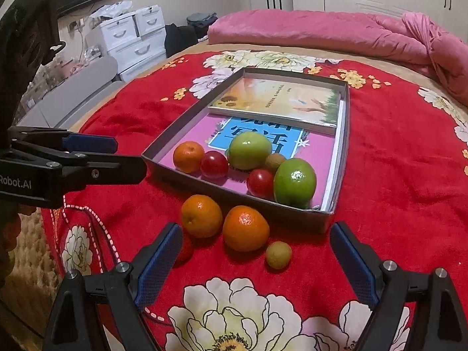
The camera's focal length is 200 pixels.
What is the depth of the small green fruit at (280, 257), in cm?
15.7
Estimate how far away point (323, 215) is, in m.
0.156
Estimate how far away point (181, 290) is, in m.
0.148
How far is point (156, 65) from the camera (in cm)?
65.1
